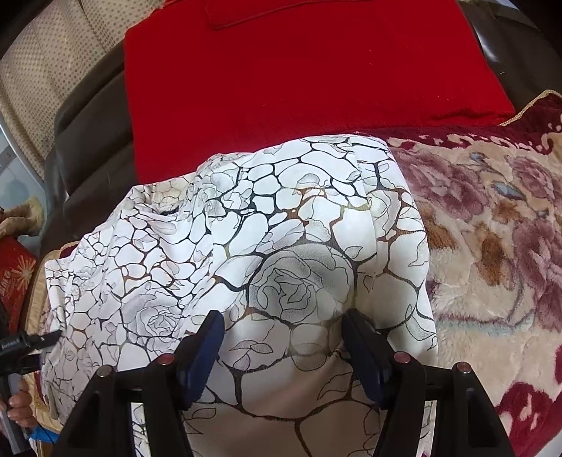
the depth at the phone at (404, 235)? I can't tell, because I don't see any phone.
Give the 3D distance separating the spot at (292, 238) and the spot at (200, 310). ~7.4 cm
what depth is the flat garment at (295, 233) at Around 13.1 cm.
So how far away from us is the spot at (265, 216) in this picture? Roughly 15.7 cm from the viewpoint.
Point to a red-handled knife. There isn't a red-handled knife in this view.
